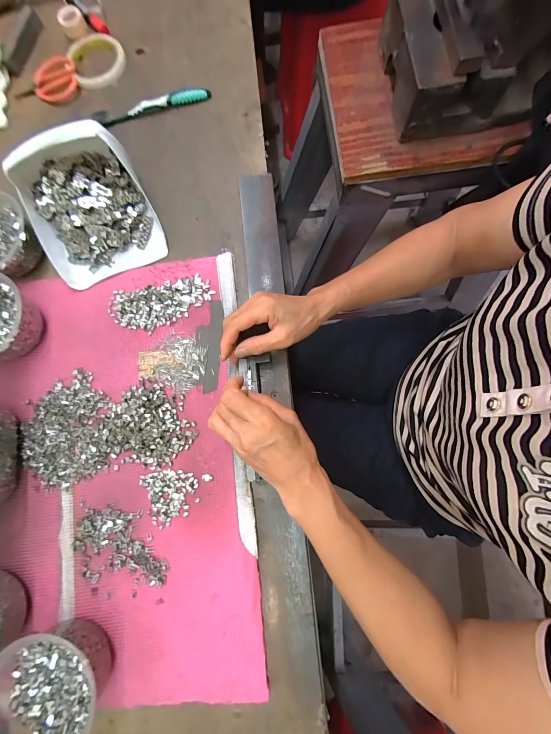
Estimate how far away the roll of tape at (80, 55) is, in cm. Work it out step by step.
Opposite edges: (88, 35), (108, 86)
Real size across the view ≈ 9.0 cm
Size in the image = √((108 - 88)² + (86 - 35)²) = 55 px
Focal length ≈ 290 px
Depth = focal length × real size / size in the image = 290 × 9.0 / 55 = 47.5 cm
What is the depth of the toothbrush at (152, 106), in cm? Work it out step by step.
Opposite edges: (97, 121), (210, 91)
Real size across the view ≈ 18.2 cm
Size in the image = √((210 - 97)² + (121 - 91)²) = 117 px
Depth = focal length × real size / size in the image = 290 × 18.2 / 117 = 45.1 cm
